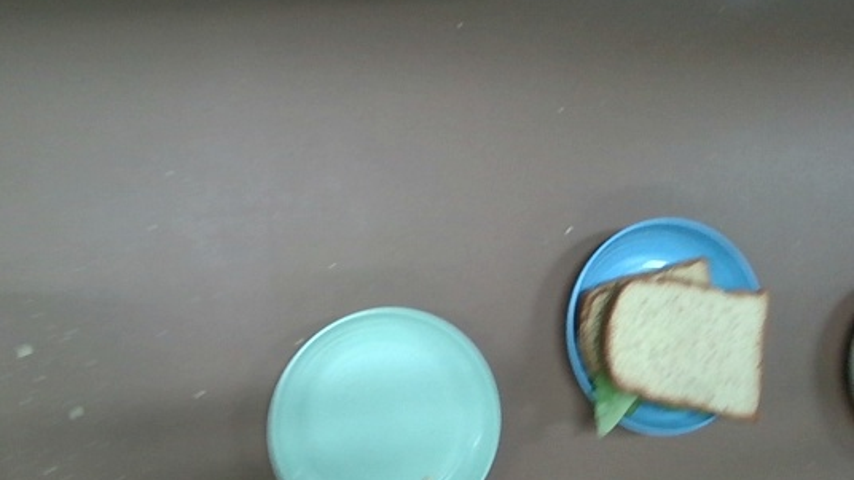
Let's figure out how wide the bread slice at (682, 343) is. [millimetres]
136
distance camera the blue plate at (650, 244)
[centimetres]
58.4
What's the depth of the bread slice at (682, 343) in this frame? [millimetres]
524
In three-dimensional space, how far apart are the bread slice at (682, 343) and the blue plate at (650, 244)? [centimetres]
10.6
